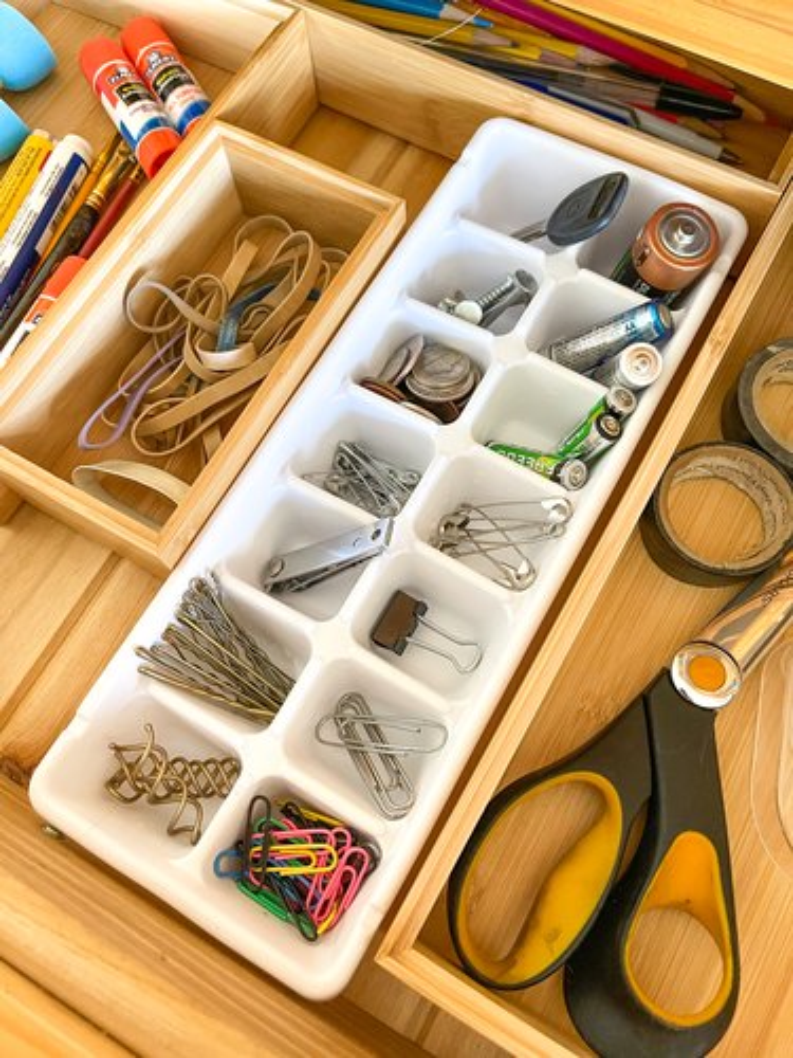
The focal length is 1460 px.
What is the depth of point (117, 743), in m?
0.426
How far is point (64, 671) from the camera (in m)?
0.443
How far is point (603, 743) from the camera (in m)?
0.421
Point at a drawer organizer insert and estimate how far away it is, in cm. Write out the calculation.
Pixel: (407, 559)
Opposite edges: (178, 908), (603, 159)
Span in pixels = √((603 − 178)² + (908 − 159)²) = 861 px
True span ≈ 26.0 cm
Depth = focal length × true span ÷ span in pixels = 1460 × 26.0 ÷ 861 = 44.1 cm
